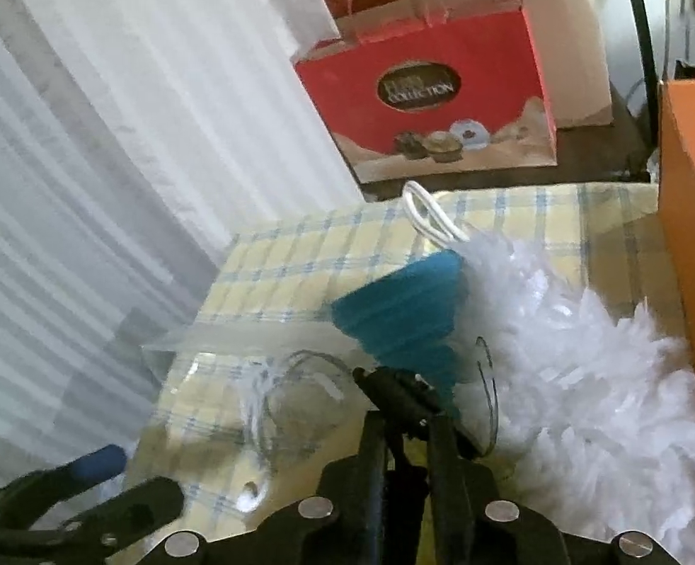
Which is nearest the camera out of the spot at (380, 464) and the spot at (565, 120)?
spot at (380, 464)
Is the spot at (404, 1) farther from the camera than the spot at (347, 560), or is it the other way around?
spot at (404, 1)
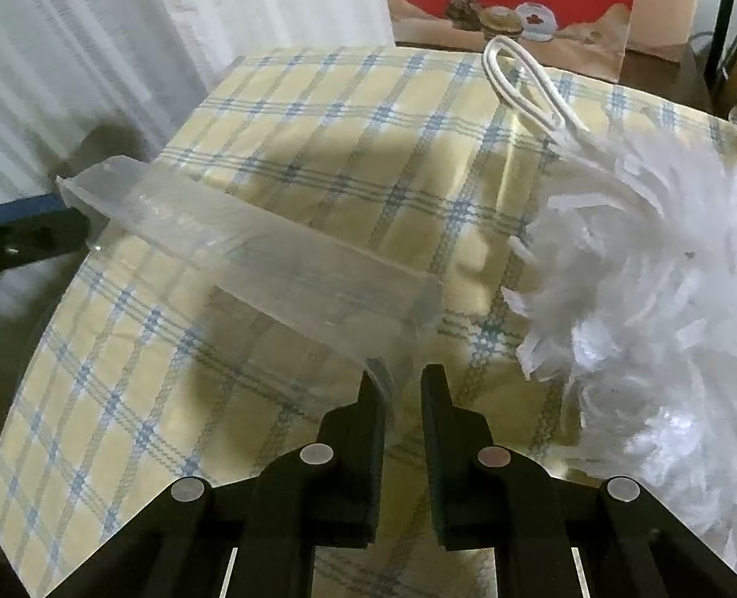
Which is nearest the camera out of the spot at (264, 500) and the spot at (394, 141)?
spot at (264, 500)
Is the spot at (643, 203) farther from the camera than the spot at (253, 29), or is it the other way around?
spot at (253, 29)
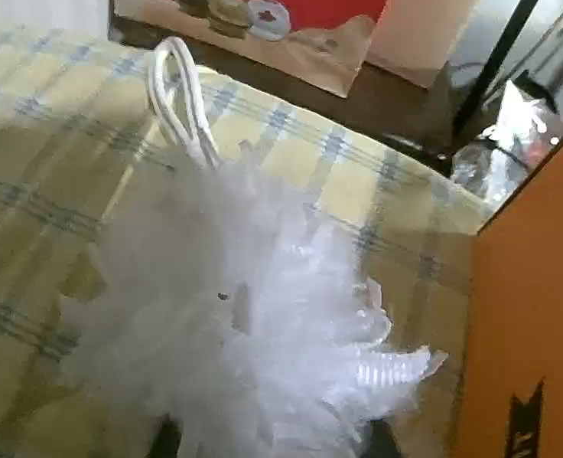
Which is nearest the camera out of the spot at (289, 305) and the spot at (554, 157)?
spot at (289, 305)
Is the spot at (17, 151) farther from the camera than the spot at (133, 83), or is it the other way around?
spot at (133, 83)
